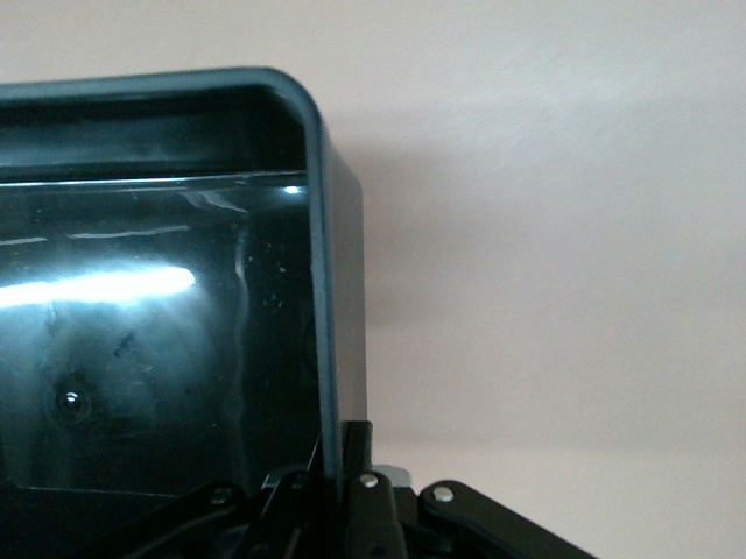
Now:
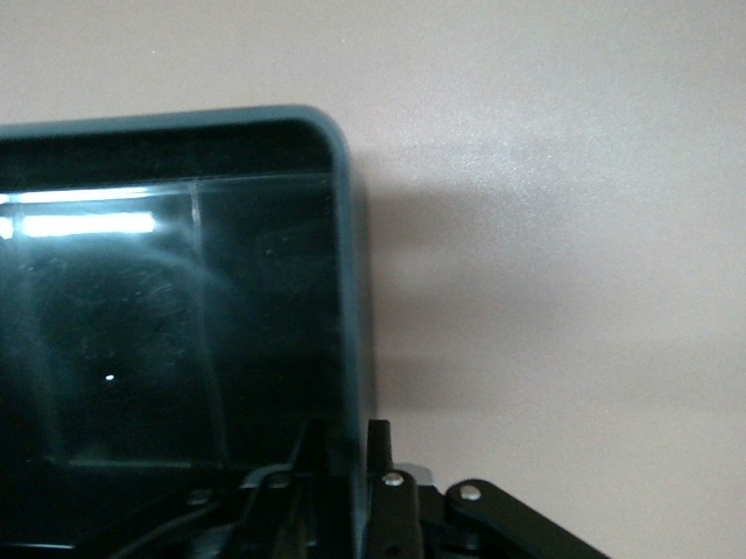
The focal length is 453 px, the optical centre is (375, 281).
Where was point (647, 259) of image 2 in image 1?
out of view
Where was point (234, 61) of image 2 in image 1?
[540, 37]
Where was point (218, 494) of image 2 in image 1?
on the gripper
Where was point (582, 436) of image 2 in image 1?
out of view
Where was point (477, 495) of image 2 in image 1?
on the gripper
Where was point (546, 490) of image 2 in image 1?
out of view
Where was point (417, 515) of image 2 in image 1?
on the gripper
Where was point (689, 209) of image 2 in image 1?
out of view
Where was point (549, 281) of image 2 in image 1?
out of view
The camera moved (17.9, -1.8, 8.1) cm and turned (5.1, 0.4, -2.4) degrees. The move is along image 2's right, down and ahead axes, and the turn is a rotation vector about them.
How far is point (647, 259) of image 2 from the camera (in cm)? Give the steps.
In image 1: out of view, so can't triangulate
Estimated depth ≈ 21.4 cm
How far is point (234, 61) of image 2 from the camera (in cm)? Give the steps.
In image 1: (540, 37)
Lens distortion: small
Without the rotation = (540, 37) rotated by (-5.1, -0.4, 2.4) degrees = (538, 94)
Parallax in x = 538 − 234 = 304 px
Pixels from centre = 538 − 375 = 163 px
Depth = (focal length × move right − pixels from centre × move ahead) / parallax = (453 × 17.9 − 163 × 8.1) / 304 = (8108.7 − 1320.3) / 304 = 6788.4 / 304 = 22.3 cm
